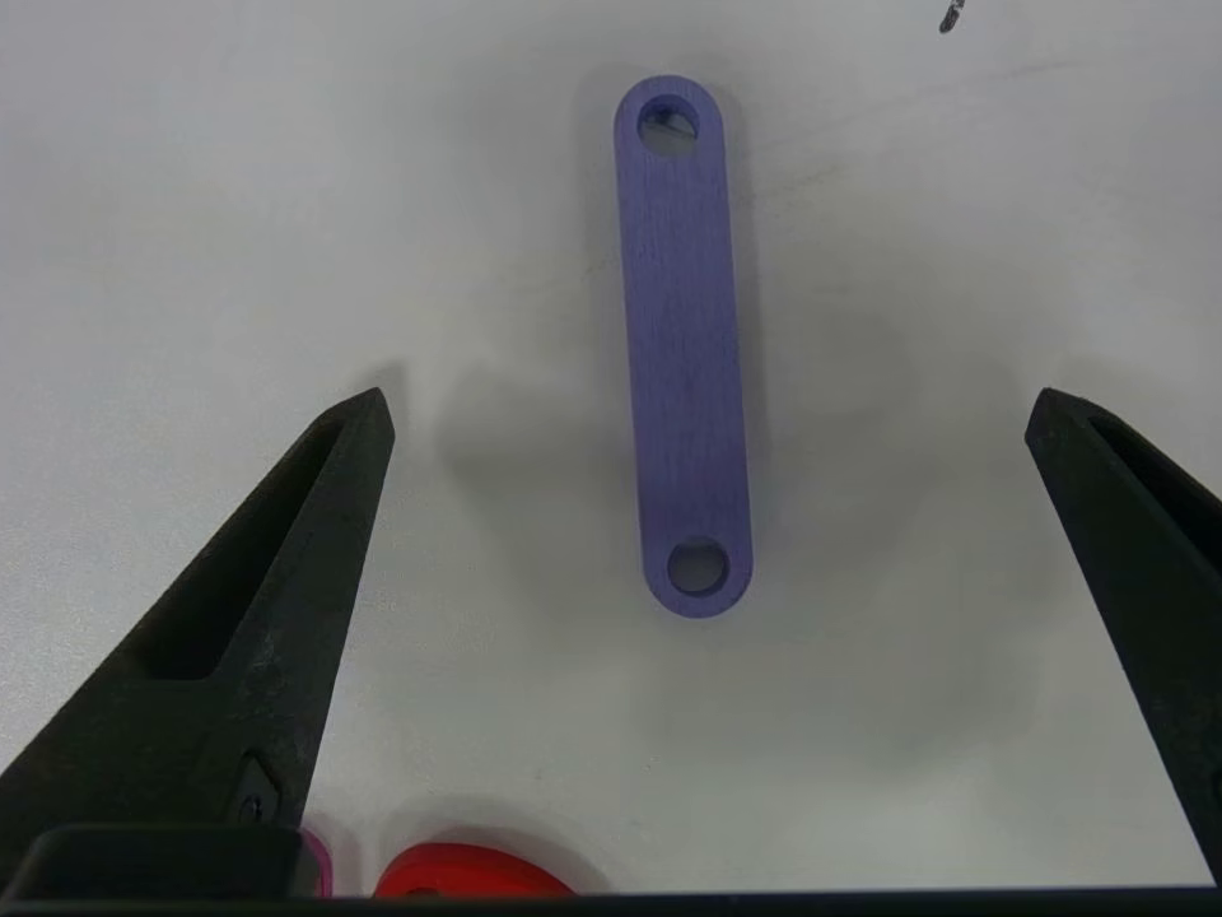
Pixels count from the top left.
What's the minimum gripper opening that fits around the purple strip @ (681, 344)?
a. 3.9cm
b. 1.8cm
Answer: b
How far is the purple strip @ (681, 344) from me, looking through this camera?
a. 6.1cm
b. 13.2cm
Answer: b
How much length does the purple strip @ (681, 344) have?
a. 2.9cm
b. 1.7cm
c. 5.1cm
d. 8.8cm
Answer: d
